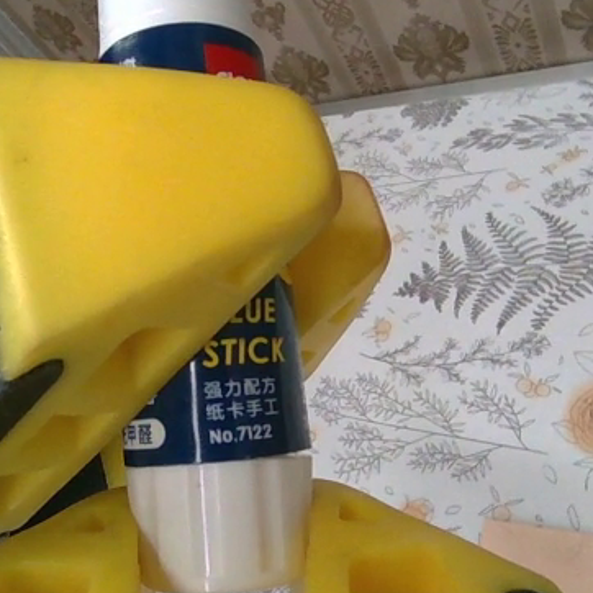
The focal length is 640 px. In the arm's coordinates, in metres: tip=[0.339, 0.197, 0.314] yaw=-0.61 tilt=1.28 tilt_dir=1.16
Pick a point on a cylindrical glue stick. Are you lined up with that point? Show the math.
Cylindrical glue stick: pixel (215, 452)
Spot straight below the gripper: (216, 523)
Error right in the image ≈ 0.014 m
Error up in the image ≈ -0.003 m
Image right, in the arm's axes = (cos(yaw), sin(yaw)) = (cos(-0.61), sin(-0.61)) = (0.820, -0.573)
Image up, in the arm's axes = (-sin(yaw), cos(yaw)) = (0.573, 0.820)
Move = error right × image right + error up × image up = 0.014 × (0.820, -0.573) + (-0.003) × (0.573, 0.820) = (0.010, -0.010) m
New position = tip + move = (0.339, 0.197) + (0.010, -0.010) = (0.349, 0.187) m
Distance to move = √(0.010² + (-0.010)²) = 0.014 m
Lined up (within 0.02 m)? 0.014 < 0.02, so yes
